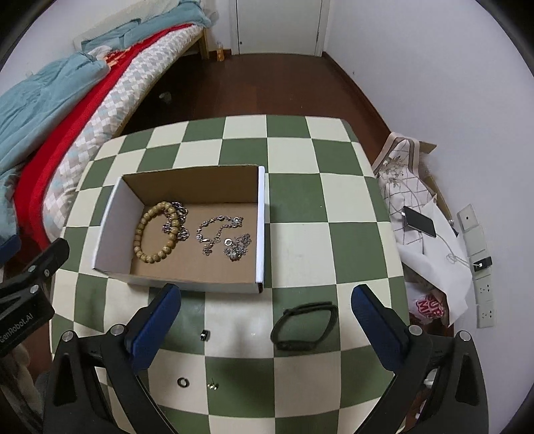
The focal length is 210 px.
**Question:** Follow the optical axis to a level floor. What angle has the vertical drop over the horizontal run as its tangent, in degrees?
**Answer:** 63

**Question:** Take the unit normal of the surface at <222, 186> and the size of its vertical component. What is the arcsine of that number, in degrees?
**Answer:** 4

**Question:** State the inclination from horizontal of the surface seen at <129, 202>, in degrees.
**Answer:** 89

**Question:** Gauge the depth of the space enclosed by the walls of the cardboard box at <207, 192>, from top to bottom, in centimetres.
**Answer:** 7.1

